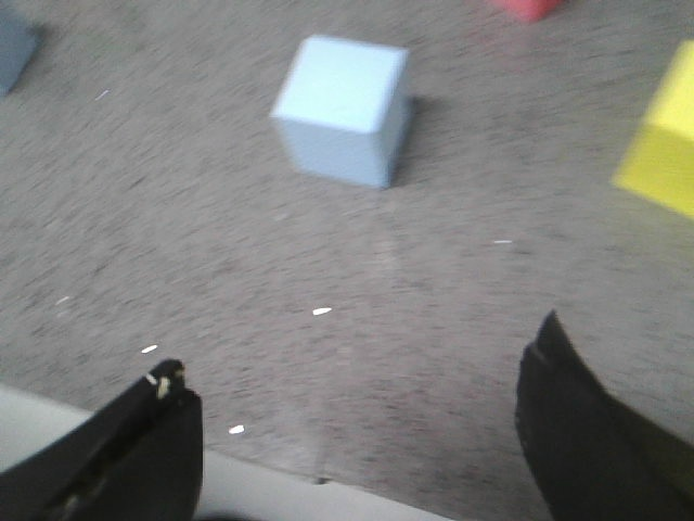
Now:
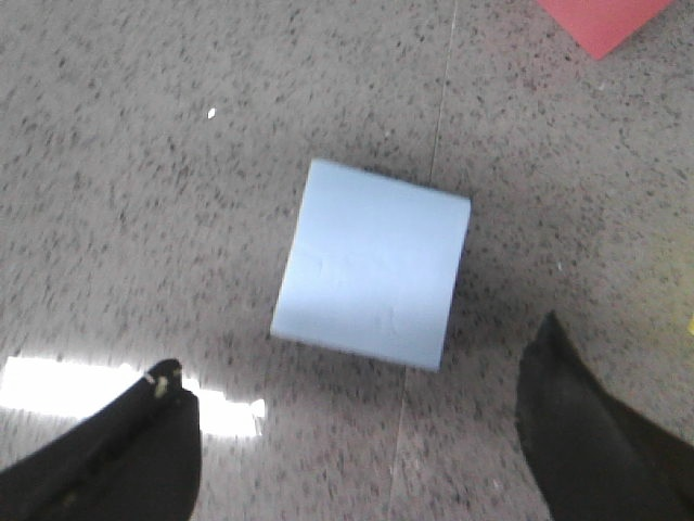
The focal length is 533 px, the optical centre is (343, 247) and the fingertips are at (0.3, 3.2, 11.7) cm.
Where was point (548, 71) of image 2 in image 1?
[492, 31]
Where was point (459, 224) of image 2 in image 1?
[394, 61]
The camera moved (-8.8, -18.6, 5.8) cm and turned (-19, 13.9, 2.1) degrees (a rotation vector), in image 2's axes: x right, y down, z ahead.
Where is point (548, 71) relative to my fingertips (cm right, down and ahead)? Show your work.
Same point in image 1: (492, 31)
Lens distortion: small
Without the rotation = (492, 31) rotated by (19, -13.9, -2.1) degrees = (363, -206)
Parallax in y = -206 - 71 = -277 px
Pixels from centre = -206 - 247 = -453 px
Depth = (focal length * move down - pixels from centre * move ahead) / parallax = (533 * (-18.6) - (-453) * 5.8) / (-277) = (-9913.8 - (-2627.4)) / (-277) = -7286.4 / (-277) = 26.3 cm
Right of the camera = (x - centre x) * depth / focal length = (548 - 343) * 26.3 / 533 = 10.1 cm
Down from the camera = (y - centre y) * depth / focal length = (71 - 247) * 26.3 / 533 = -8.7 cm
From the fingertips = (right, down, depth) - fingertips = (10.1, -8.7, 26.3) - (0.3, 3.2, 11.7) = (9.8, -11.9, 14.6) cm
Is that point where the fingertips would close? no
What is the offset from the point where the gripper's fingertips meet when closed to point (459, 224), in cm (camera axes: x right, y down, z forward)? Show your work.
Same point in image 1: (394, 61)
Lens distortion: small
Without the rotation = (394, 61) rotated by (19, -13.9, -2.1) degrees = (248, -176)
Parallax in y = -176 - 224 = -400 px
Pixels from centre = -176 - 247 = -423 px
Depth = (focal length * move down - pixels from centre * move ahead) / parallax = (533 * (-18.6) - (-423) * 5.8) / (-400) = (-9913.8 - (-2453.4)) / (-400) = -7460.4 / (-400) = 18.7 cm
Right of the camera = (x - centre x) * depth / focal length = (459 - 343) * 18.7 / 533 = 4.1 cm
Down from the camera = (y - centre y) * depth / focal length = (224 - 247) * 18.7 / 533 = -0.8 cm
From the fingertips = (right, down, depth) - fingertips = (4.1, -0.8, 18.7) - (0.3, 3.2, 11.7) = (3.8, -4.0, 7.0) cm
Is that point where the fingertips would close? no
